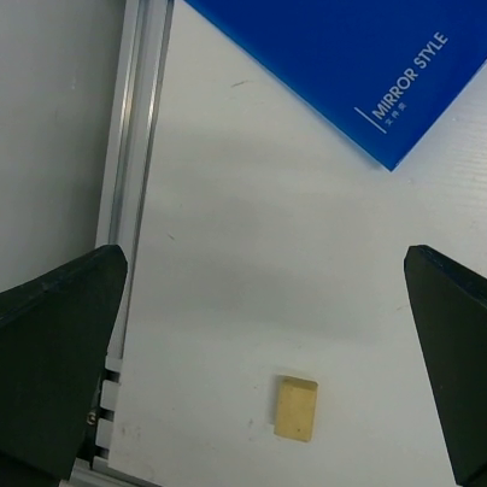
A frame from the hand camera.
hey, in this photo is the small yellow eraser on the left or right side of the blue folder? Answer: Left.
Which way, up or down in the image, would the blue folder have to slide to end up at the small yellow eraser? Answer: Down.
